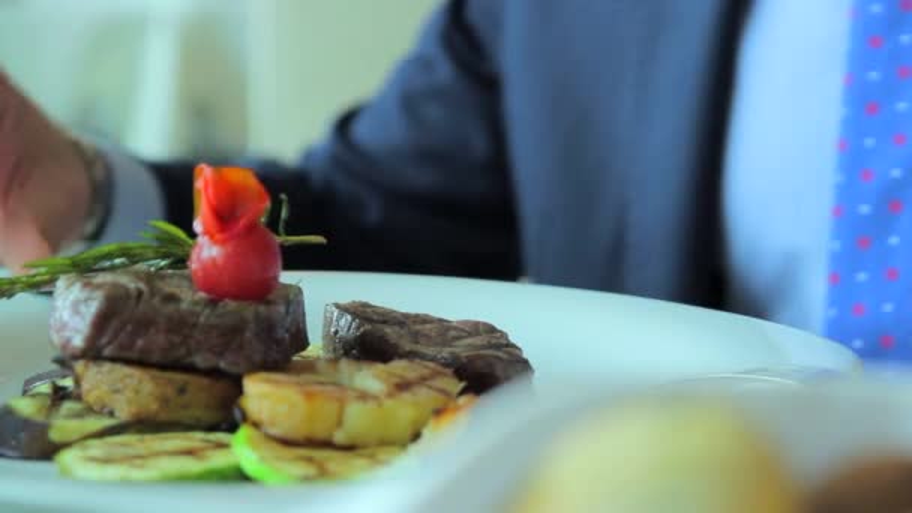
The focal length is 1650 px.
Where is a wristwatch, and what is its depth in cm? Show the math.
Pixel: (95, 189)
Edge pixels: (92, 144), (98, 239)
Size in the image = √((98 − 92)² + (239 − 144)²) = 95 px
Real size ≈ 4.4 cm
Distance = focal length × real size ÷ size in the image = 1650 × 4.4 ÷ 95 = 76.4 cm
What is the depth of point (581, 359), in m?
0.55
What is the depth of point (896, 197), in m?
0.71
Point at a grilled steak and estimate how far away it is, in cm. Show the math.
Pixel: (174, 324)
Edge pixels: (54, 312), (306, 336)
Size in the image = √((306 − 54)² + (336 − 312)²) = 253 px
Real size ≈ 7.2 cm
Distance = focal length × real size ÷ size in the image = 1650 × 7.2 ÷ 253 = 47.0 cm
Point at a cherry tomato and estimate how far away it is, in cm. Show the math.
Pixel: (237, 264)
Edge pixels: (191, 270), (281, 260)
Size in the image = √((281 − 191)² + (270 − 260)²) = 91 px
Real size ≈ 2.6 cm
Distance = focal length × real size ÷ size in the image = 1650 × 2.6 ÷ 91 = 47.1 cm
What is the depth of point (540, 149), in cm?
94.8
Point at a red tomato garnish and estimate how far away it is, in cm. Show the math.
Pixel: (233, 236)
Edge pixels: (221, 168), (243, 299)
Size in the image = √((243 − 221)² + (299 − 168)²) = 133 px
Real size ≈ 3.9 cm
Distance = focal length × real size ÷ size in the image = 1650 × 3.9 ÷ 133 = 48.4 cm
